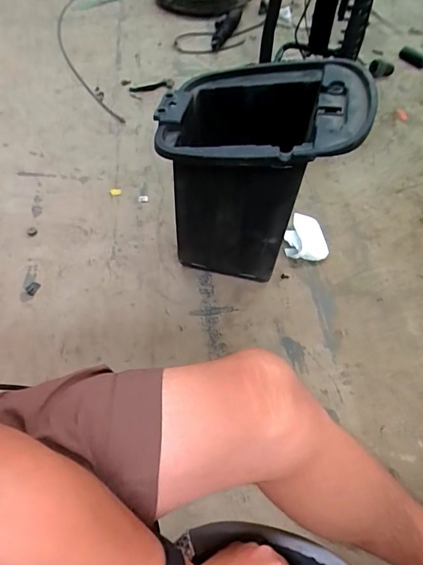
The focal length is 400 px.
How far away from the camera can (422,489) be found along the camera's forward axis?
23.58 inches

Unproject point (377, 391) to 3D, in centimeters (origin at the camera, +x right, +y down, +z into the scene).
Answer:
(28.1, 18.5, 68.5)

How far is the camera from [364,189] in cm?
98.8

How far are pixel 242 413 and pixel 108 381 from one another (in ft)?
0.421

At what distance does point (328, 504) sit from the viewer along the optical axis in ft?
1.324

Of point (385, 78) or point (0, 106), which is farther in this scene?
point (385, 78)

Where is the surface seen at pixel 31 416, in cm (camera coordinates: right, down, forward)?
(-14.8, 11.0, 33.2)

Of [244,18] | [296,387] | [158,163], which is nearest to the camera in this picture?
[296,387]

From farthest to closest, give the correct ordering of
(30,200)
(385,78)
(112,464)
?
(385,78) → (30,200) → (112,464)

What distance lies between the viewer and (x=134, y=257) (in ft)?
2.782

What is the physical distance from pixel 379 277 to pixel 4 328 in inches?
29.26

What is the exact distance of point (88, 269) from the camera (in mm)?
830

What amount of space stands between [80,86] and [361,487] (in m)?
1.233

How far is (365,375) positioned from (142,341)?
1.320 ft

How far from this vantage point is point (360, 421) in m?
0.656

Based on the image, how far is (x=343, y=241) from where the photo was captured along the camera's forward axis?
87.9cm

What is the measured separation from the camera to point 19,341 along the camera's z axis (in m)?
0.748

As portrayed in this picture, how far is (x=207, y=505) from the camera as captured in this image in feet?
1.927

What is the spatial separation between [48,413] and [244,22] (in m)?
1.641

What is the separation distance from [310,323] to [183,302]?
0.802 ft

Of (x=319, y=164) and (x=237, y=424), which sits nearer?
(x=237, y=424)

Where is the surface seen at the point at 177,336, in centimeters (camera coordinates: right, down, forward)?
(-6.3, 10.1, 75.5)

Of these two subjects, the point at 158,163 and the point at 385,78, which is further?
the point at 385,78
